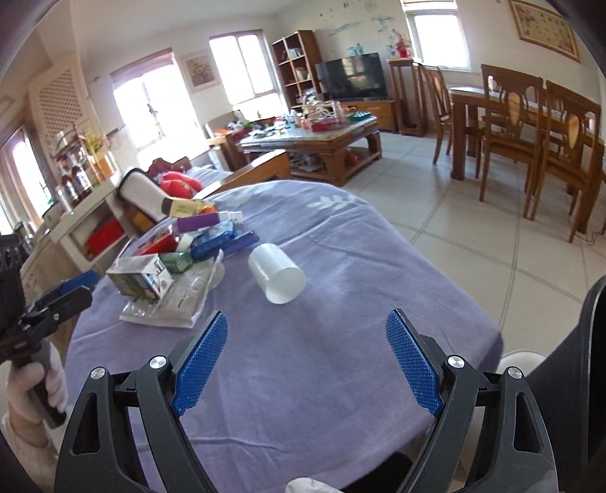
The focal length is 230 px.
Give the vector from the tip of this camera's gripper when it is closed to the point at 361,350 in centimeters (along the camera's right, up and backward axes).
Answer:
(4.4, -3.8, -4.2)

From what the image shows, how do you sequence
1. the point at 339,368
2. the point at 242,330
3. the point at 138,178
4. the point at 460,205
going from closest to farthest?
the point at 339,368 < the point at 242,330 < the point at 138,178 < the point at 460,205

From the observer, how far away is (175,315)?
0.815ft

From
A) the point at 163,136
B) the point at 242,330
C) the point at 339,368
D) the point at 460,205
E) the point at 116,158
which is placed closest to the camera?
the point at 339,368

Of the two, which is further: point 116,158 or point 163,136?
point 163,136

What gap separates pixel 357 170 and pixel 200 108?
2.746 m

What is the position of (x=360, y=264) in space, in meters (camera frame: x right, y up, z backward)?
(0.058, -0.010, -0.239)

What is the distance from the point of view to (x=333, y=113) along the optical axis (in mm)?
2014

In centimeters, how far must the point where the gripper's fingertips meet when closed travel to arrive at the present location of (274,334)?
8.8

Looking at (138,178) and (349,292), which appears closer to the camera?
(349,292)

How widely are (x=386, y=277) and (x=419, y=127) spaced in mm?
3293

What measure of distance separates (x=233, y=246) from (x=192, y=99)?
3827 millimetres

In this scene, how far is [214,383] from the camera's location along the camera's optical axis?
177 millimetres

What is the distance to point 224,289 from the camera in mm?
268

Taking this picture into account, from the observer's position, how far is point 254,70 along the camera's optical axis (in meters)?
3.300

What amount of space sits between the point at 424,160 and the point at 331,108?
1.118 metres

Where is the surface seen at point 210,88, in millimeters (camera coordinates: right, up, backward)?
(-1524, 2714, -2876)

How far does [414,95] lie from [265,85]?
2.747 m

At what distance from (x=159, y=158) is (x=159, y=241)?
2.558 m

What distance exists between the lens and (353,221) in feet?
0.960

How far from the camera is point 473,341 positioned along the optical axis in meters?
0.154

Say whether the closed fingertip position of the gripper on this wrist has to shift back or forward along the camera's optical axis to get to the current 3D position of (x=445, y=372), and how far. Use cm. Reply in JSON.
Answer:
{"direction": "back", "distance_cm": 6.5}

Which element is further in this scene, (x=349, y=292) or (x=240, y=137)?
(x=240, y=137)

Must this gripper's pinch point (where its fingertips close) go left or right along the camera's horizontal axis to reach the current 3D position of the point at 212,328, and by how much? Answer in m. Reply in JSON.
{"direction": "left", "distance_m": 0.043}

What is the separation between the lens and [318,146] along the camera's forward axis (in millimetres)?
1794

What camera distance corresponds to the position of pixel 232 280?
27.7cm

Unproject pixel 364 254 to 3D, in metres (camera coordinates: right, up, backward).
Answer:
(0.065, 0.001, -0.248)
